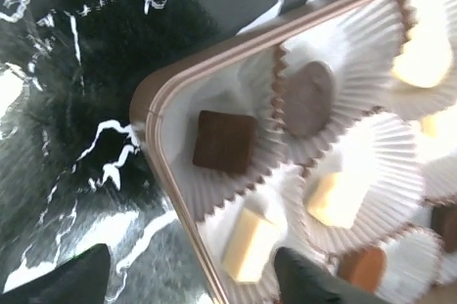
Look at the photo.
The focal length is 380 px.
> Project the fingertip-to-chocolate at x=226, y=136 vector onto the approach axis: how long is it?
6.5 cm
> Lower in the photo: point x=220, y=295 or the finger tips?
Point x=220, y=295
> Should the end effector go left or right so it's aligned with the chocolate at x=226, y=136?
Right
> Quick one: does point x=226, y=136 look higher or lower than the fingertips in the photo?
Higher
